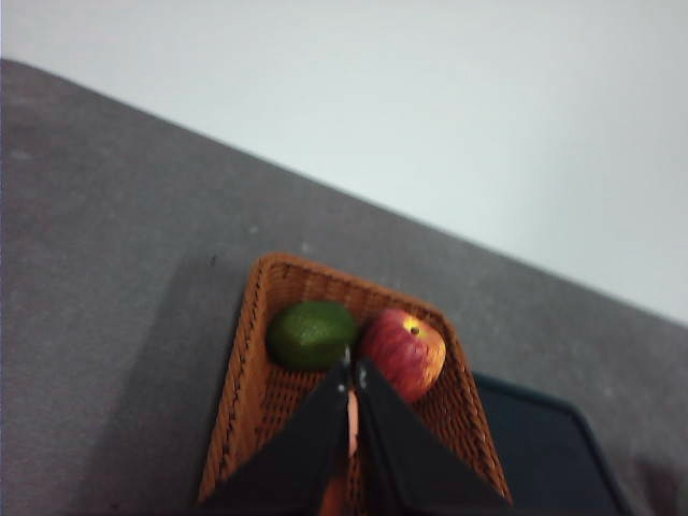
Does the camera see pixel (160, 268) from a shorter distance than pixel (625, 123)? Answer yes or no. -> yes
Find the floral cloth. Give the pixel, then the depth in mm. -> I can't see the floral cloth here.
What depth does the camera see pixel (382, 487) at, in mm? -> 83 mm
